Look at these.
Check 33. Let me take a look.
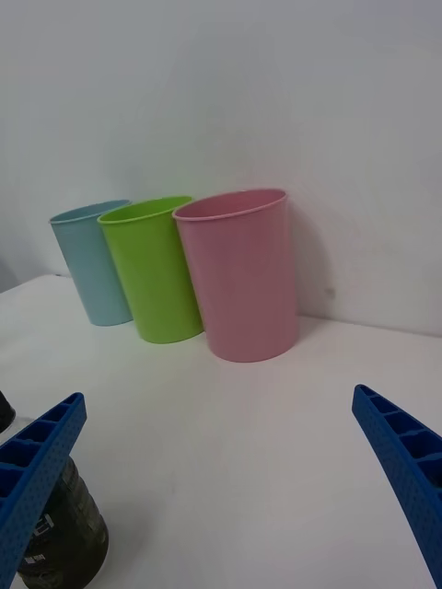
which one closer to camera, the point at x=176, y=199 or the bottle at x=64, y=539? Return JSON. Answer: {"answer": "bottle at x=64, y=539"}
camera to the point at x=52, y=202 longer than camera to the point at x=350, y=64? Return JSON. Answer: {"answer": true}
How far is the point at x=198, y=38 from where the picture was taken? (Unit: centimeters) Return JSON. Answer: {"answer_cm": 52.5}
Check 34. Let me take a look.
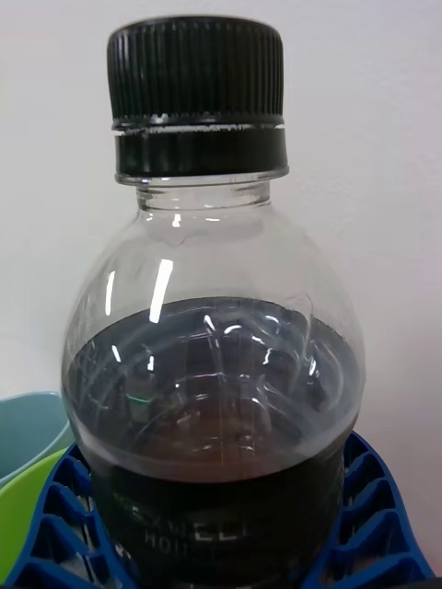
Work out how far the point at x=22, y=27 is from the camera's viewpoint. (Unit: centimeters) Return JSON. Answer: {"answer_cm": 27.2}
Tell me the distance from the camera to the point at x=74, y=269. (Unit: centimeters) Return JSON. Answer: {"answer_cm": 34.3}
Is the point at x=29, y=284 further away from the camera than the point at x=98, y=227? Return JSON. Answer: {"answer": true}
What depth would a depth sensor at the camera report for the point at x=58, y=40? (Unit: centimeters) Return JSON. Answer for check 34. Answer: {"answer_cm": 26.5}
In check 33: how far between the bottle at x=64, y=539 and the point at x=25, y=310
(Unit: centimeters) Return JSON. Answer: {"answer_cm": 74.4}
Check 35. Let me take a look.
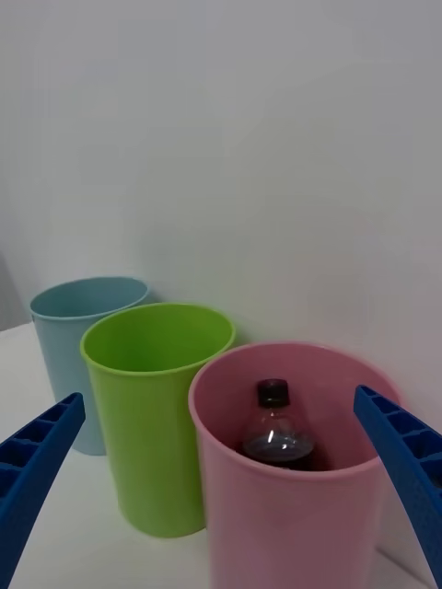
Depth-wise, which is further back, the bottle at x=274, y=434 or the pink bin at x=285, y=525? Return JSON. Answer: {"answer": "bottle"}
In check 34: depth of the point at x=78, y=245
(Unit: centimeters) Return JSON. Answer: {"answer_cm": 32.8}
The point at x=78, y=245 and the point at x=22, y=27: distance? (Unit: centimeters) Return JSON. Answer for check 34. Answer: {"answer_cm": 16.9}
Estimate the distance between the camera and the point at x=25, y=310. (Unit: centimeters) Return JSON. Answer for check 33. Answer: {"answer_cm": 90.0}
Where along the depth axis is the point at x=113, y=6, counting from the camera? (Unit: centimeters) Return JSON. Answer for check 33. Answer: {"answer_cm": 58.7}
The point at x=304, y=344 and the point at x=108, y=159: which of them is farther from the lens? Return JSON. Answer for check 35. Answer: {"answer": "point at x=108, y=159"}
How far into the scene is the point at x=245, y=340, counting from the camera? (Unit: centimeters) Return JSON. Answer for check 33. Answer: {"answer_cm": 51.5}
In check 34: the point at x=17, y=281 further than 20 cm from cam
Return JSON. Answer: {"answer": true}
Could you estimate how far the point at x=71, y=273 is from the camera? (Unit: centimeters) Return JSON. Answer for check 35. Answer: {"answer_cm": 79.7}
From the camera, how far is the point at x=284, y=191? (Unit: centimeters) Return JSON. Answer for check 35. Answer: {"answer_cm": 35.0}
